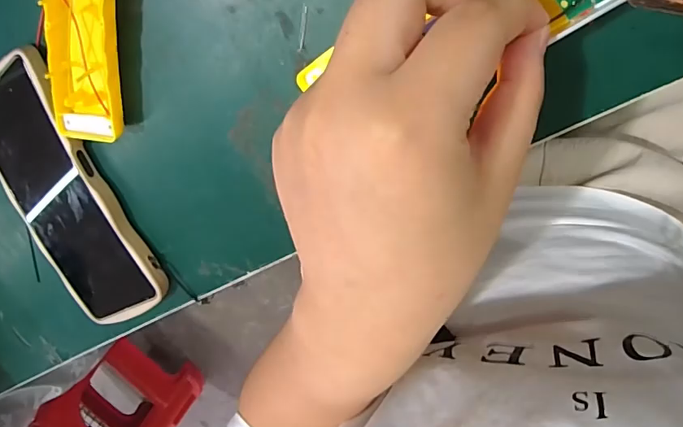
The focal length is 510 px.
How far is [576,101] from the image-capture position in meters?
0.190

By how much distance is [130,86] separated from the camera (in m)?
0.230

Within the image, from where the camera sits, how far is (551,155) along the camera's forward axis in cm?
35.4

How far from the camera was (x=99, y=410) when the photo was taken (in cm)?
146.2

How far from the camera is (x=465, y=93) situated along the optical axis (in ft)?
0.385

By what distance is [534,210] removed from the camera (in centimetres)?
32.1

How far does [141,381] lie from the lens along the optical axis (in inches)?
55.33

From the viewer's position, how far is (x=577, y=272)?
285mm
